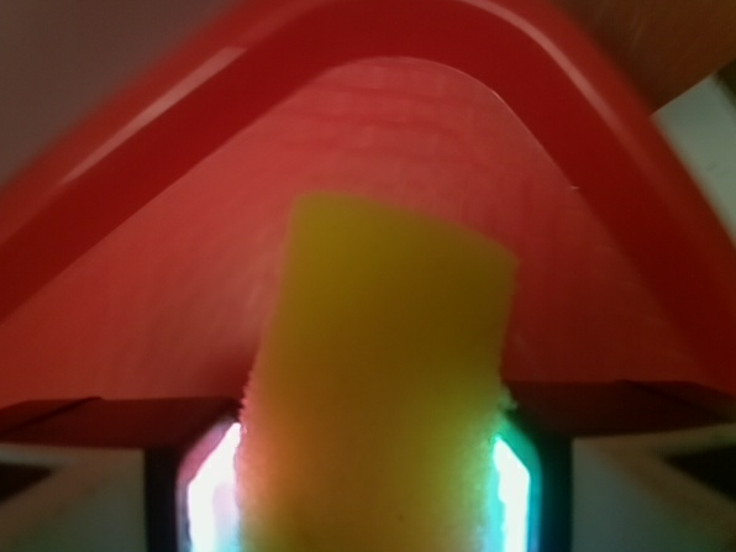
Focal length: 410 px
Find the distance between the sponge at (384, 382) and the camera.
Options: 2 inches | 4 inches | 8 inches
4 inches
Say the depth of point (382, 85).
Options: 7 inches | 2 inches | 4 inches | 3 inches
4 inches
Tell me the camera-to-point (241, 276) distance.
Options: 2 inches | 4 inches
4 inches
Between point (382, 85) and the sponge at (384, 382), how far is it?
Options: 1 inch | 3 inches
3 inches
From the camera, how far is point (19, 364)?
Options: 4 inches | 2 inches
4 inches
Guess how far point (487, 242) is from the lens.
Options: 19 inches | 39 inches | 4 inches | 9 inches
4 inches
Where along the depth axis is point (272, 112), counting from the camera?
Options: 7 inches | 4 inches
4 inches
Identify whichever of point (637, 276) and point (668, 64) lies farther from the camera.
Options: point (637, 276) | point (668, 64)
point (637, 276)
